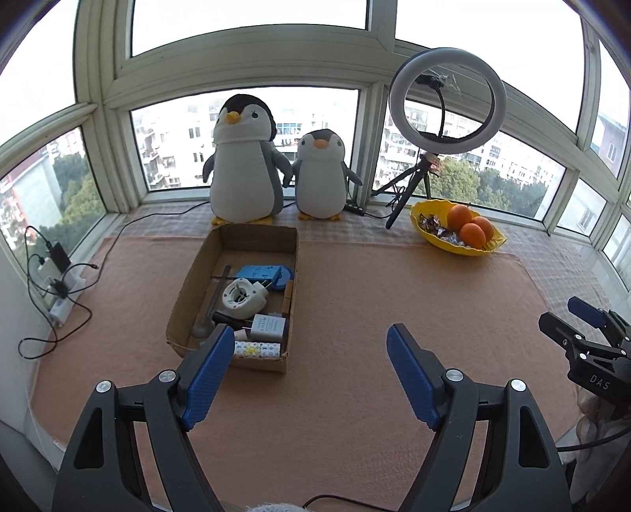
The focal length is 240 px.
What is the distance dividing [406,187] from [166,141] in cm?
68.0

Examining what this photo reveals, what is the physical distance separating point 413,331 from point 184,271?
0.439m

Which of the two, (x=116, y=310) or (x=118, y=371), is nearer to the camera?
(x=118, y=371)

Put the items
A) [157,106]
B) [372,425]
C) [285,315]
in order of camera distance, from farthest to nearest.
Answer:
1. [157,106]
2. [285,315]
3. [372,425]

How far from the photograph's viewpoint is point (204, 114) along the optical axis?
1.644 ft

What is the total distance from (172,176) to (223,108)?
0.315 metres

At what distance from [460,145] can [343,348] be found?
1.580 ft

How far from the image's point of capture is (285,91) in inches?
18.37

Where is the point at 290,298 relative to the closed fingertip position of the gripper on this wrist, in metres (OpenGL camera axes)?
(-0.034, -0.022, -0.251)

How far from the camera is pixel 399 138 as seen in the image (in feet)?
1.786

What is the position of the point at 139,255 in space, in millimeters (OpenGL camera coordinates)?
(-398, 16, -463)

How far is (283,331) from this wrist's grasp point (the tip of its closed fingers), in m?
0.213

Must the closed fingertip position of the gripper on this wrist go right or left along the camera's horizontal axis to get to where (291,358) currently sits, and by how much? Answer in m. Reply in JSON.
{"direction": "left", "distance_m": 0.029}

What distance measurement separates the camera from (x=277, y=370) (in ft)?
0.977

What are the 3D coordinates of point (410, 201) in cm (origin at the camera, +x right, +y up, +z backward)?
(29.0, 17.7, -65.3)

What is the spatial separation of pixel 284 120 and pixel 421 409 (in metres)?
0.610

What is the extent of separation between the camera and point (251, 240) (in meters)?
0.470

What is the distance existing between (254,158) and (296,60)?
0.778 feet

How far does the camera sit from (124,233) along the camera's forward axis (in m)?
0.521

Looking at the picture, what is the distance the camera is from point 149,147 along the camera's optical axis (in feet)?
1.769

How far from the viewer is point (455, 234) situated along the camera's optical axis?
527 mm

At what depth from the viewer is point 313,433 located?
0.821ft

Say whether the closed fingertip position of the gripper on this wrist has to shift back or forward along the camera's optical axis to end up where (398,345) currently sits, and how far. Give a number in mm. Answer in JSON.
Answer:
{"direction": "back", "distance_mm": 32}

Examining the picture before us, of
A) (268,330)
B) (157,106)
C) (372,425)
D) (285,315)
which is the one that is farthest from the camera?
(157,106)

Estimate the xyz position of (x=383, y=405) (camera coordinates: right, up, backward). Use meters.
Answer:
(0.098, -0.195, -0.278)

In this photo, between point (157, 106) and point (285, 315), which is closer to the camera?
point (285, 315)

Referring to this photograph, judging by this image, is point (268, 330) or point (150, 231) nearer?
point (268, 330)
